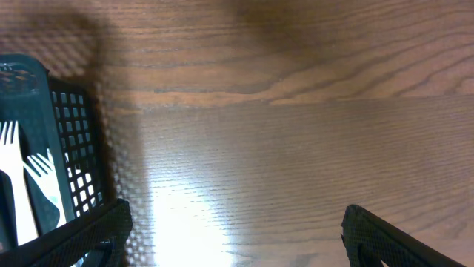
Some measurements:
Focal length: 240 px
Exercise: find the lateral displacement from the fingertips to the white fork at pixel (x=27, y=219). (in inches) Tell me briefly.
8.7 inches left, approximately.
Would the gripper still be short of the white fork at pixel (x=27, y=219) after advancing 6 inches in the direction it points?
no
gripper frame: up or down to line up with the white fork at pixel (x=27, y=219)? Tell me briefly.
Shift down.
